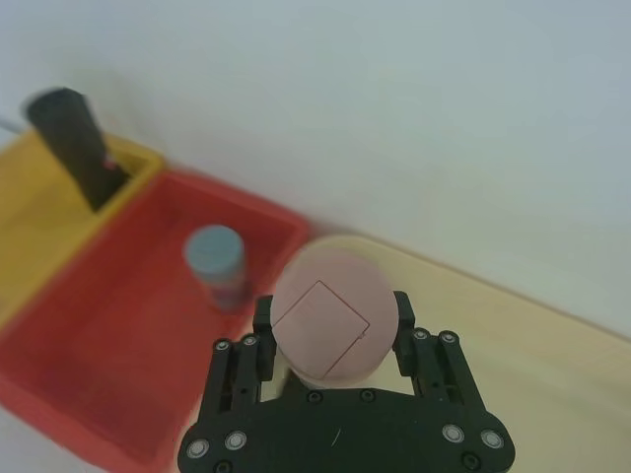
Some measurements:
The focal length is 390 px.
Q: quick q: point x=26, y=211 under 40 inches from the cam?
A: Yes.
Q: Who's farther from the camera here, point x=28, y=217 or point x=144, y=411?
A: Point x=28, y=217.
Q: Report the depth value at point x=133, y=322. Use inches.
A: 15.0 inches.
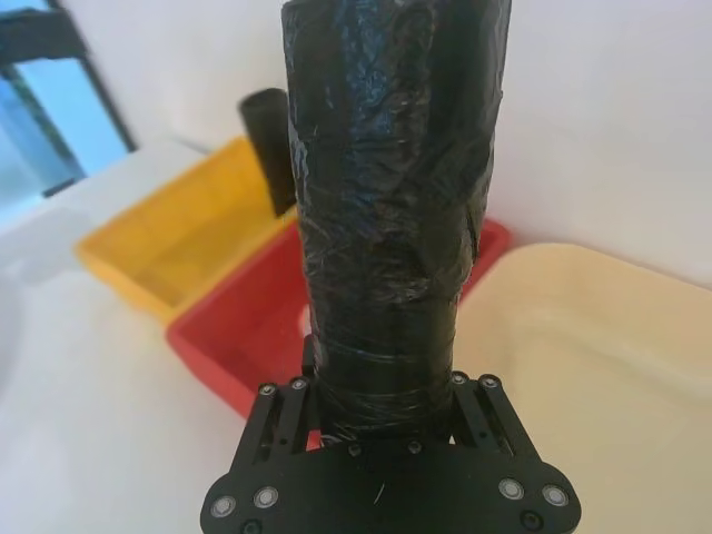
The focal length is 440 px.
Q: quick q: point x=650, y=255 under 6.9 inches from the cam?
A: No.
Q: Who's farther from the camera here, point x=394, y=166 or point x=19, y=343?
A: Point x=19, y=343.
Q: Report the depth value at point x=566, y=155. Use inches.
A: 12.2 inches.
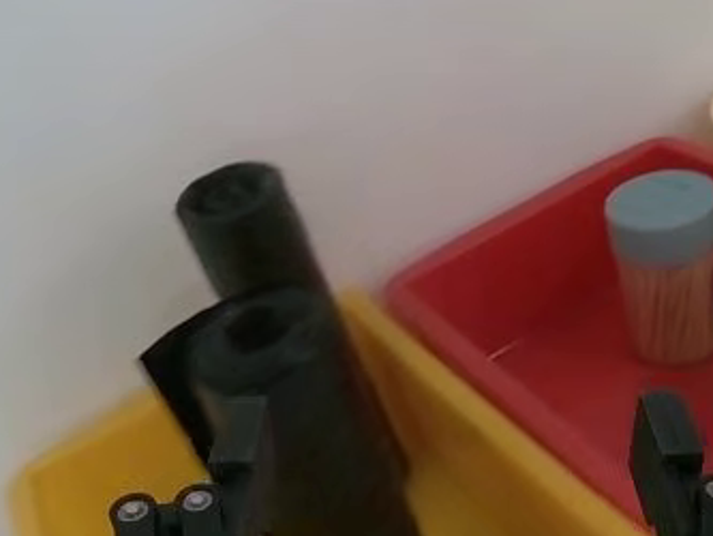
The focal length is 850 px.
Q: quick q: point x=504, y=194 under 9 inches from the cam?
A: No.
Q: Who's farther from the camera here, point x=392, y=149 or point x=258, y=335?
A: Point x=392, y=149.
Q: Report the depth value at point x=433, y=258. Use inches.
A: 16.9 inches.
